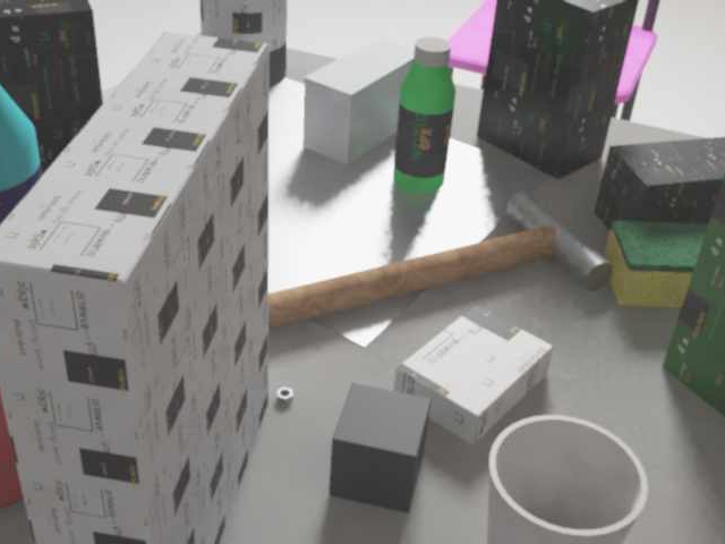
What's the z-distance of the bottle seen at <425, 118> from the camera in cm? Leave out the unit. 81.1
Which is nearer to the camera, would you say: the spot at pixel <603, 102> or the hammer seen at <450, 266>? hammer seen at <450, 266>
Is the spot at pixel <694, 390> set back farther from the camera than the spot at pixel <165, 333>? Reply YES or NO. YES
